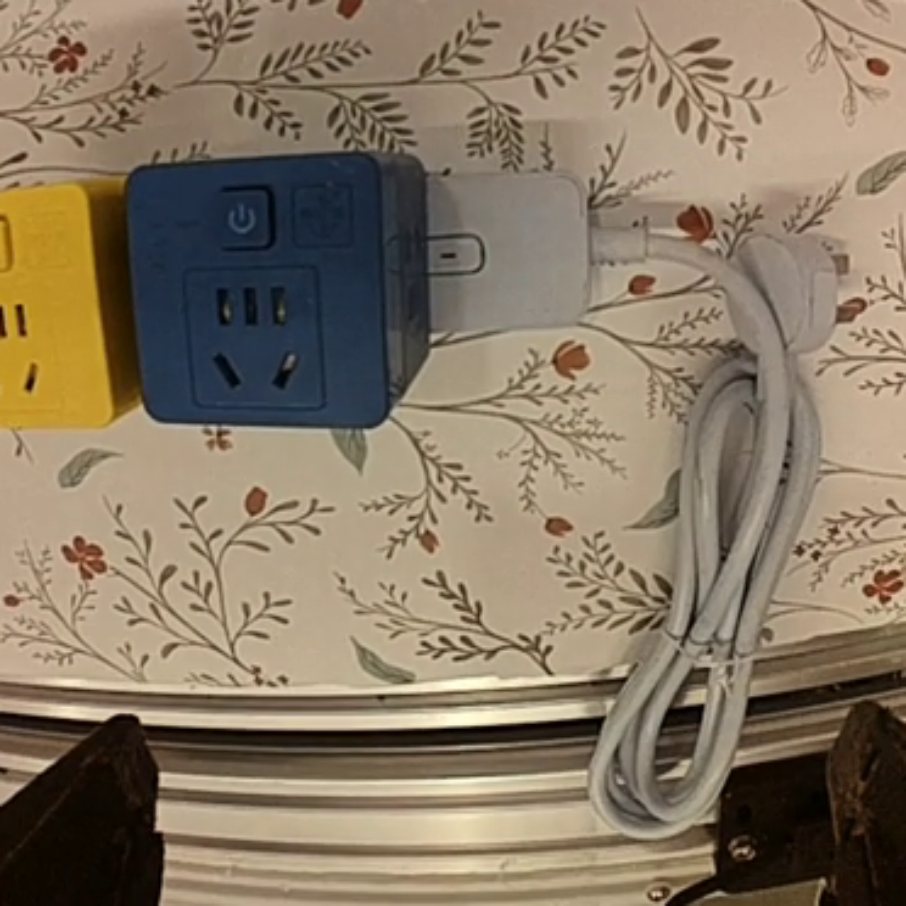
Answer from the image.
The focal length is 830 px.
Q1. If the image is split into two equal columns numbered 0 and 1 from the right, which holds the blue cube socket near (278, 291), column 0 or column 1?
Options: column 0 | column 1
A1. column 1

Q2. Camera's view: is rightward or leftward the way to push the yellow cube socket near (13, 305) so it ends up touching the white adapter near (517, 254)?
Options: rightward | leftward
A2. rightward

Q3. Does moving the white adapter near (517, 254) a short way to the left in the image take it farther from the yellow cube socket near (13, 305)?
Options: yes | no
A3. no

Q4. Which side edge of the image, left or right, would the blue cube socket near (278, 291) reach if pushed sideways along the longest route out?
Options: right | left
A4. right

